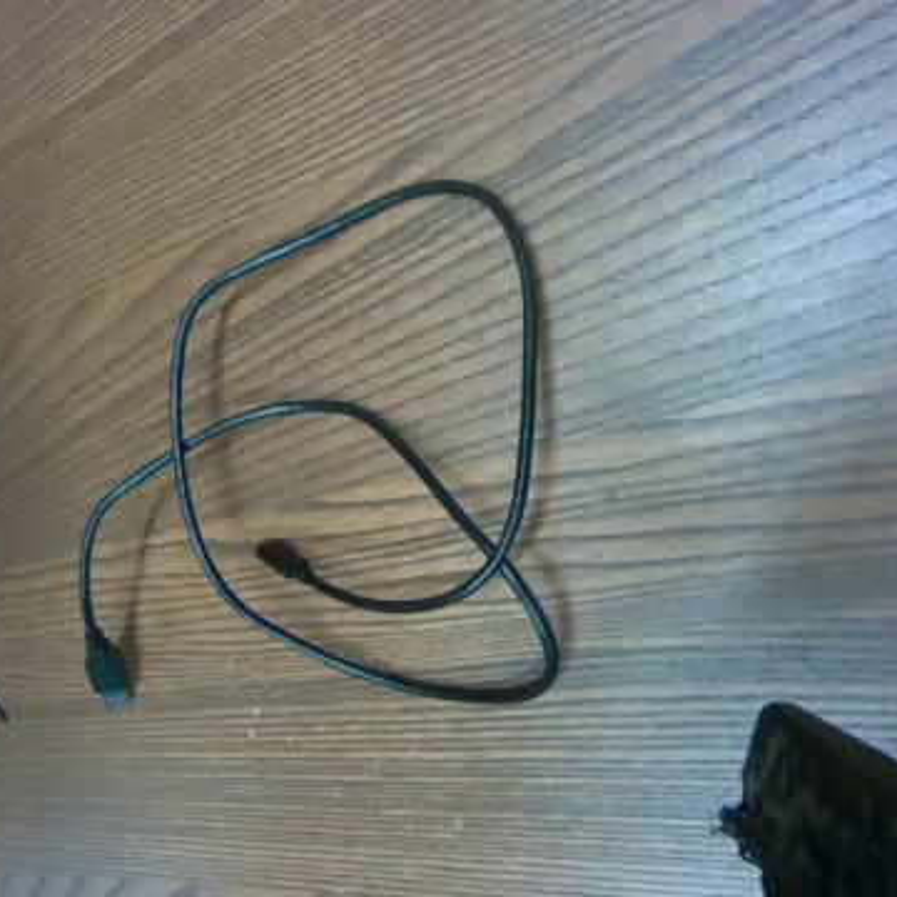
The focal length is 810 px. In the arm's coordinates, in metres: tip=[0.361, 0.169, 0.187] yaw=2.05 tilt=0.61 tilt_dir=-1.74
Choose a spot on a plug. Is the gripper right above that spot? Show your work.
Plug: at (105, 661)
Going straight down, the gripper lands at: (646, 514)
Error right in the image: about -0.236 m
Error up in the image: about -0.088 m
Image right, in the arm's axes = (cos(yaw), sin(yaw)) = (cos(2.05), sin(2.05)) = (-0.461, 0.887)
Image up, in the arm's axes = (-sin(yaw), cos(yaw)) = (-0.887, -0.461)
Move = error right * image right + error up * image up = -0.236 * (-0.461, 0.887) + (-0.088) * (-0.887, -0.461) = (0.187, -0.169) m
New position = tip + move = (0.361, 0.169) + (0.187, -0.169) = (0.548, 0.000) m
Length of the move = sqrt(0.187^2 + (-0.169)^2) = 0.252 m
Lined up (within 0.02 m)? 0.252 >= 0.02, so no
